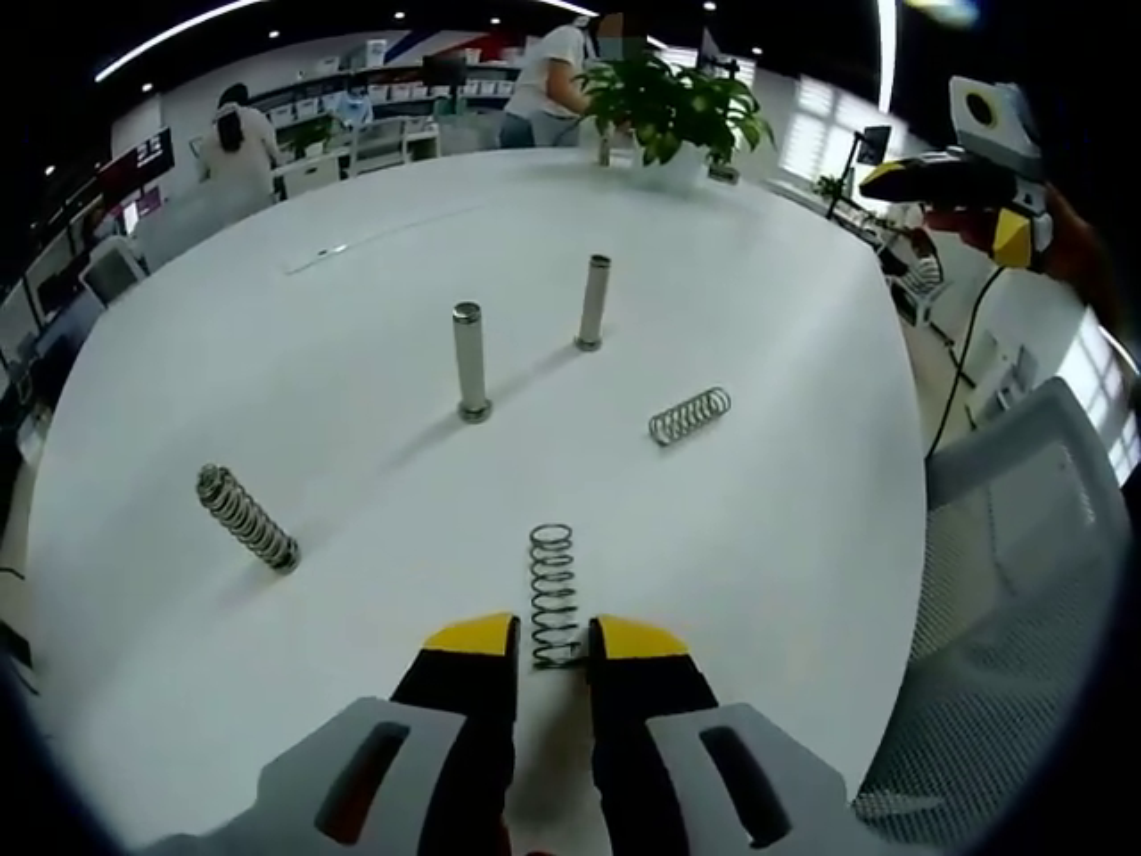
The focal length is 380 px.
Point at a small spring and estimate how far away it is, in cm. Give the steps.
Pixel: (553, 601)
Endpoints: (531, 598), (574, 595)
Apparent span = √((574 − 531)² + (598 − 595)²) = 43 px
True span ≈ 1.5 cm
Depth = focal length × true span / apparent span = 380 × 1.5 / 43 = 13.3 cm
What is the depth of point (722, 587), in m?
0.133
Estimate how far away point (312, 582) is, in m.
0.117
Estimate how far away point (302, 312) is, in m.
0.234
